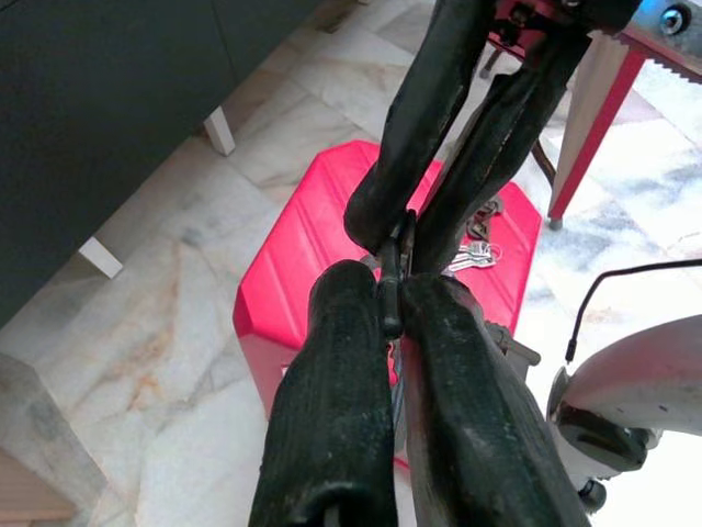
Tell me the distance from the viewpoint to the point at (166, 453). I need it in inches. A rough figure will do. 30 inches, roughly.
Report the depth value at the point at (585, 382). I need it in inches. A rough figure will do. 16 inches, roughly.
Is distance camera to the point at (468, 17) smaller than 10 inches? yes
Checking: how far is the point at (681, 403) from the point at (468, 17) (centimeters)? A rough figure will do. It comes to 31 centimeters.
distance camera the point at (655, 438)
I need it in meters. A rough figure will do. Approximately 0.39 meters.
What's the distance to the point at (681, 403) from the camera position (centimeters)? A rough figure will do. I'd estimate 30 centimeters.
